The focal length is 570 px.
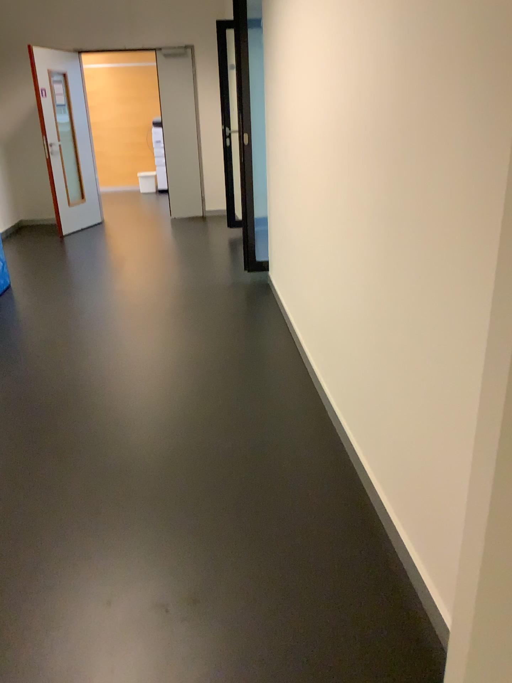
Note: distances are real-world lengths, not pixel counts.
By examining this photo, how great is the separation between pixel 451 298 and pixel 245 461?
4.00ft

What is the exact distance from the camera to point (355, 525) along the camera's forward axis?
6.04 ft

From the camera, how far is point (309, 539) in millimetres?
1793

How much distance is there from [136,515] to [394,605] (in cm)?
89

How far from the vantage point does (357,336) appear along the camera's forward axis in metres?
2.04

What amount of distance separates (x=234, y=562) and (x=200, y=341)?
70.7 inches

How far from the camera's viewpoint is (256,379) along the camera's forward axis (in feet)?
9.48

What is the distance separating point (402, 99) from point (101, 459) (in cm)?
169

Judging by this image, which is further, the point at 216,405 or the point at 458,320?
the point at 216,405

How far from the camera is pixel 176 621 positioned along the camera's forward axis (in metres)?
1.52

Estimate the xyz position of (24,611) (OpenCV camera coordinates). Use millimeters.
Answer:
(-640, 767, 1569)

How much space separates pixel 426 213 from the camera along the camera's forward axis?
1.35 meters

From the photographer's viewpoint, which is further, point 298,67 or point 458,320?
point 298,67

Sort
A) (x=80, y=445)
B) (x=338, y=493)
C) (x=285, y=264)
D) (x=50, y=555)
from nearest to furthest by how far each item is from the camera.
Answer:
(x=50, y=555) → (x=338, y=493) → (x=80, y=445) → (x=285, y=264)

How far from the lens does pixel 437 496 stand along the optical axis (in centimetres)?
140

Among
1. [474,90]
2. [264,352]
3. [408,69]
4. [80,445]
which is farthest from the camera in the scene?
[264,352]

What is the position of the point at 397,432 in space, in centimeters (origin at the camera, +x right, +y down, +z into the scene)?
(42, 29, 167)

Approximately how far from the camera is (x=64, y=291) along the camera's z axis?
14.5 ft

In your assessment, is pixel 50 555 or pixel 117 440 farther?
pixel 117 440

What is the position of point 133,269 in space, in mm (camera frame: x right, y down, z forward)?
(-1067, -567, 4973)

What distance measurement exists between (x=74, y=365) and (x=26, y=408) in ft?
1.52

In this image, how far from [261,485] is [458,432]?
978mm

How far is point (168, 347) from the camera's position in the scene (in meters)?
3.30
